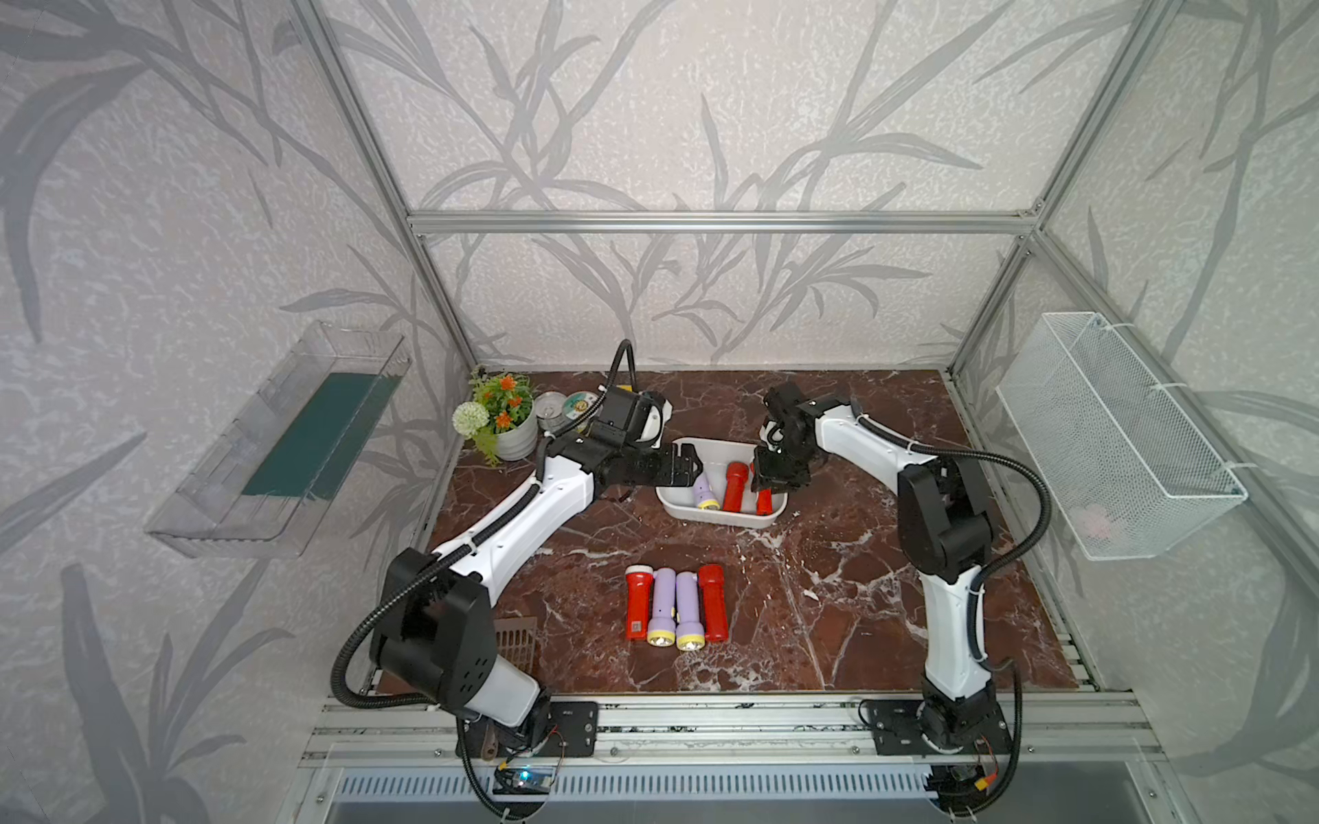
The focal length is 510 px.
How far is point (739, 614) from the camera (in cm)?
86.7
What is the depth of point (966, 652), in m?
0.620
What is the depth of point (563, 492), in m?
0.550
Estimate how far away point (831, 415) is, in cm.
72.5
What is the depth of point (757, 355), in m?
1.254
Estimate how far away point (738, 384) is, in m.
1.210
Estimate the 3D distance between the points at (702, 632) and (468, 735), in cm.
36.7
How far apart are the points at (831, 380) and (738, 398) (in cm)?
23.5
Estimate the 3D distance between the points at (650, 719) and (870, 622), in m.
0.393
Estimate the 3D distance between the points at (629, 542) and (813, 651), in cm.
36.9
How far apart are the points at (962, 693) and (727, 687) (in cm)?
33.4
